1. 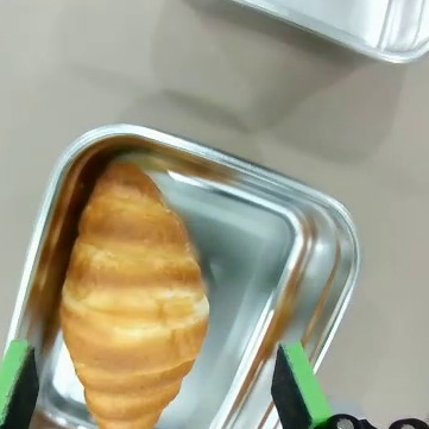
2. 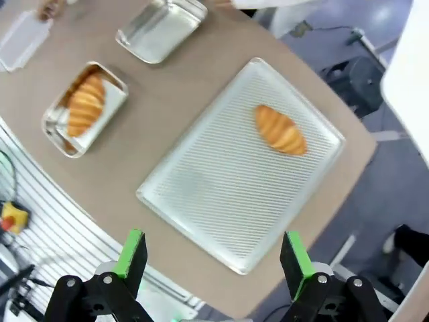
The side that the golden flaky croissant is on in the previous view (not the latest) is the left.
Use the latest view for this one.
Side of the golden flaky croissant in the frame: right.
